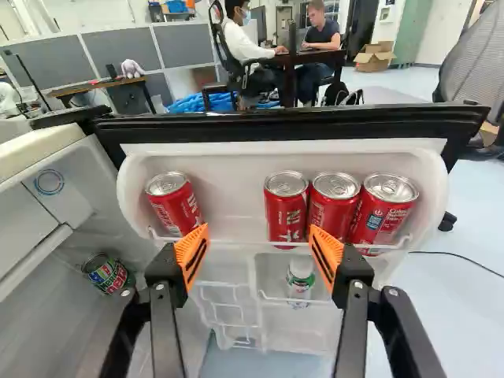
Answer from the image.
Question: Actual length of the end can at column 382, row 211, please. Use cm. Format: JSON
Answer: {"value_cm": 9}

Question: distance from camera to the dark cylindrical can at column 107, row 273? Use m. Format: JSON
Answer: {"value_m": 0.40}

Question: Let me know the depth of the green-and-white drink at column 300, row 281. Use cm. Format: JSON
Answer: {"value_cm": 33}

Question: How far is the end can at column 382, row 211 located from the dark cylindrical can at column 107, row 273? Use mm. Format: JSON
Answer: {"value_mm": 524}

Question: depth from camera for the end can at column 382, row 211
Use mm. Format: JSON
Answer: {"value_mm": 207}

